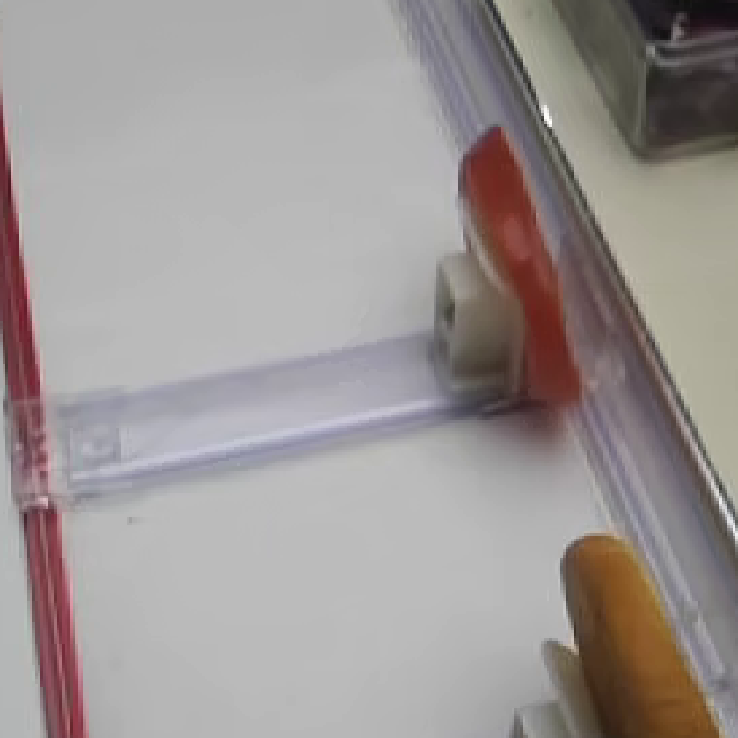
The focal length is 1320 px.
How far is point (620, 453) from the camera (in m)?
0.388
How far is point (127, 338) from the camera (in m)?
0.424
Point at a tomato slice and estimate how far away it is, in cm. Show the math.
Location: (494, 181)
Opposite edges: (478, 141), (563, 402)
Size in the image = √((563 − 478)² + (402 − 141)²) = 274 px
True size ≈ 7.9 cm
Depth = focal length × true size ÷ size in the image = 1320 × 7.9 ÷ 274 = 38.1 cm
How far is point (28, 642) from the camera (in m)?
0.369
